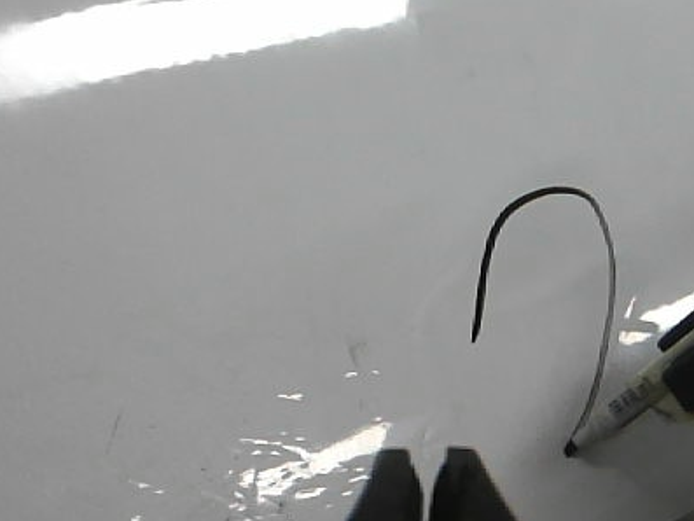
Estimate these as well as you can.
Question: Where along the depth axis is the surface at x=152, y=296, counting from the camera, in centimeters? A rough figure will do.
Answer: 35 cm.

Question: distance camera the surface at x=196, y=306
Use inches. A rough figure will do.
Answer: 14 in.

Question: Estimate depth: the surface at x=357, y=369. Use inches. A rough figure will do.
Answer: 15 in.

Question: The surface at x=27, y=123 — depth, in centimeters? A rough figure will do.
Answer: 36 cm.

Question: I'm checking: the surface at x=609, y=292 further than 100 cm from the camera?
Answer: No.

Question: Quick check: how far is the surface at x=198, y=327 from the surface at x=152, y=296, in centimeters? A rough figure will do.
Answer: 2 cm.

